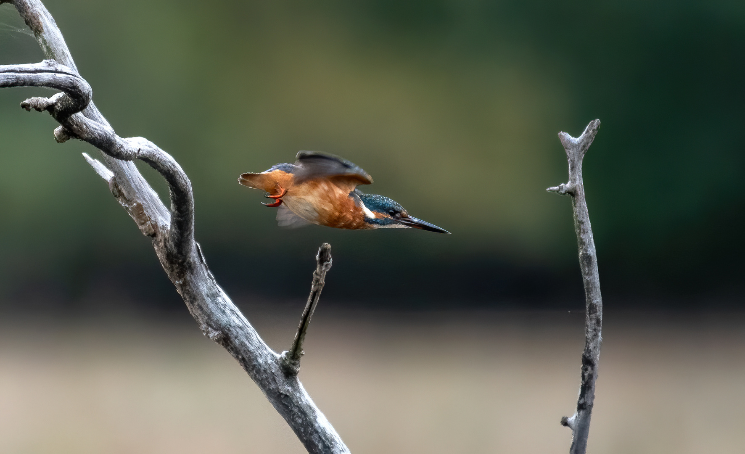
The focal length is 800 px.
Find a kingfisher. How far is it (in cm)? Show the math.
Location: (328, 196)
Opposite edges: (241, 175), (449, 232)
Size in the image = √((449 − 241)² + (232 − 175)²) = 216 px
Real size ≈ 16.3 cm
Depth = focal length × real size ÷ size in the image = 800 × 16.3 ÷ 216 = 60.4 cm
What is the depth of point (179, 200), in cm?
74.4
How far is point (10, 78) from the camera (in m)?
0.602
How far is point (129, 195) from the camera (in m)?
0.842
